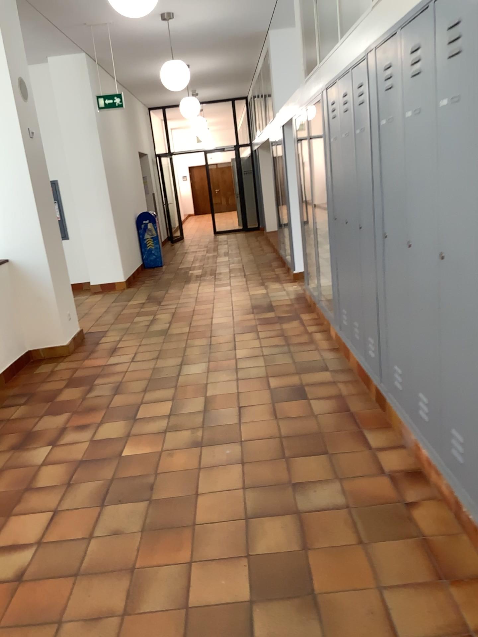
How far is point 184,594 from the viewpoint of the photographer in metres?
2.11

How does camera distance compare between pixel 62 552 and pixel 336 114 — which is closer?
pixel 62 552

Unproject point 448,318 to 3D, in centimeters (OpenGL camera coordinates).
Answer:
(88, -3, -224)

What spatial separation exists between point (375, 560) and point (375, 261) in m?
1.74

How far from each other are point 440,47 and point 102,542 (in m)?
2.55

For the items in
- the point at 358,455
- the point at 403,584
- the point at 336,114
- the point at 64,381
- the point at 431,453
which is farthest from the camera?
the point at 64,381

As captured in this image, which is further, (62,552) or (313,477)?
(313,477)

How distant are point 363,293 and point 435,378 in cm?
126

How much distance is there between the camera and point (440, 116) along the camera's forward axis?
2.11 m

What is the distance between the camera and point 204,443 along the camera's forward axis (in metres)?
3.30

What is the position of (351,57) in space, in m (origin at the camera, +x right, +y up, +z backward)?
(0.70, 1.57, -3.28)

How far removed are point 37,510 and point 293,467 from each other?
138cm

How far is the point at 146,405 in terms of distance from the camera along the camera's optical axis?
395 cm

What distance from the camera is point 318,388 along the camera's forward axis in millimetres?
3924

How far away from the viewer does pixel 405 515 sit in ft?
7.97

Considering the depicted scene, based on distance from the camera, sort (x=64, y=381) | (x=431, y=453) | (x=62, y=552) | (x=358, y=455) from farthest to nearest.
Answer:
(x=64, y=381) → (x=358, y=455) → (x=431, y=453) → (x=62, y=552)

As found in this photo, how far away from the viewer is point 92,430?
364 centimetres

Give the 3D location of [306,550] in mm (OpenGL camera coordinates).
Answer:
(292, -1020, -2273)

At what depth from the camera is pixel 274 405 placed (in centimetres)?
371

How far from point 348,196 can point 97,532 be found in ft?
8.79

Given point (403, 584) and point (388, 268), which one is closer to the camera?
point (403, 584)

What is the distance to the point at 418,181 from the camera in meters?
2.44

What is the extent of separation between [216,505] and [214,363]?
80.8 inches
